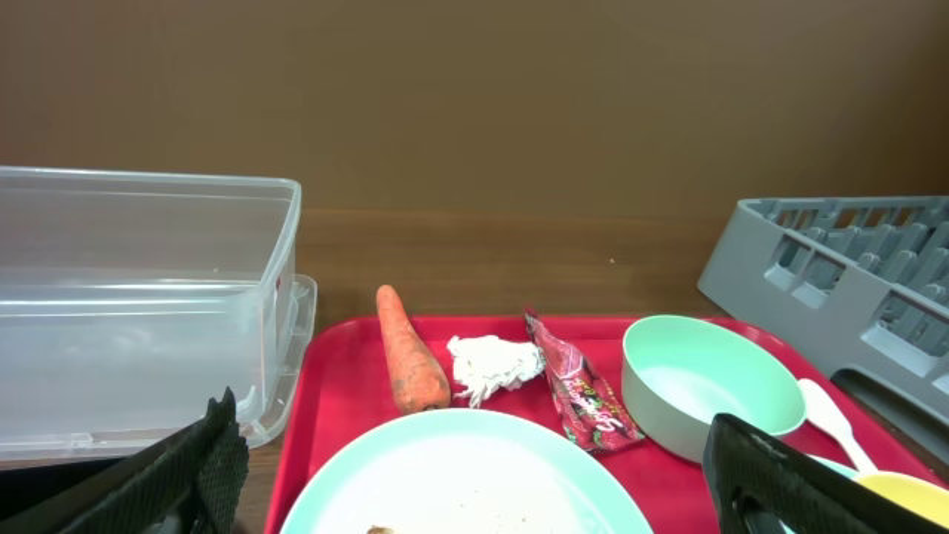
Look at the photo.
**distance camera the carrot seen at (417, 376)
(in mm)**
The z-distance from the camera to the carrot seen at (417, 376) is 313 millimetres.

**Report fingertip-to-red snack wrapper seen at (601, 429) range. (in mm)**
The Euclidean distance from the gripper fingertips to the red snack wrapper seen at (601, 429) is 255 millimetres.

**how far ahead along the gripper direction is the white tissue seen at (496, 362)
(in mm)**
Only counting the approach direction, the white tissue seen at (496, 362) is forward of the fingertip plane by 204 millimetres.

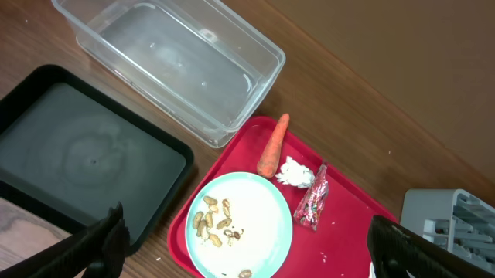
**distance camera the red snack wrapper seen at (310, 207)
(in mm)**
The z-distance from the camera to the red snack wrapper seen at (310, 207) is 481 millimetres.

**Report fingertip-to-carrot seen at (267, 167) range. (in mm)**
The Euclidean distance from the gripper fingertips to the carrot seen at (267, 167) is 357 millimetres.

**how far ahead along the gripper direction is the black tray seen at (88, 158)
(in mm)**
Only counting the approach direction, the black tray seen at (88, 158) is forward of the fingertip plane by 265 millimetres.

